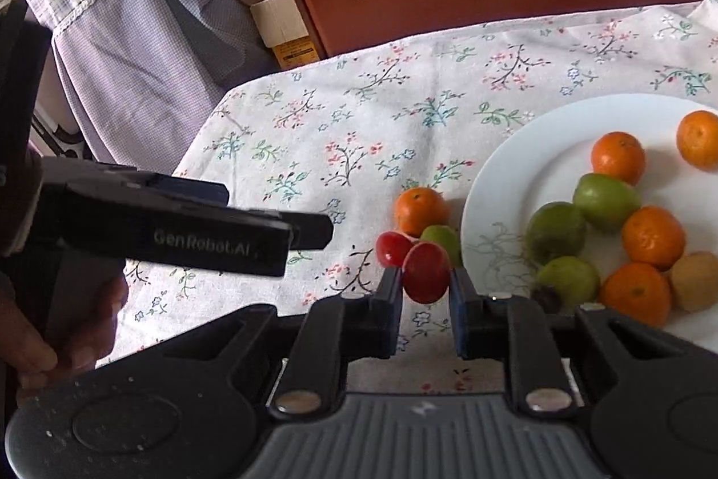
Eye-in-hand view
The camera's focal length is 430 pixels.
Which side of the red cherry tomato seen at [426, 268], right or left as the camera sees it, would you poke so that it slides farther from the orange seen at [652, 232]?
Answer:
Right
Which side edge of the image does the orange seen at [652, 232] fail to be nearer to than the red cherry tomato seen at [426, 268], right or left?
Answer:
Left
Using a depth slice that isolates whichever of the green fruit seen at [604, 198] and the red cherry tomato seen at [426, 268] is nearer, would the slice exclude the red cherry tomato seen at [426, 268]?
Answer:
No
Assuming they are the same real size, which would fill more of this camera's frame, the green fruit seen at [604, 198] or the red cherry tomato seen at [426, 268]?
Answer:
The red cherry tomato
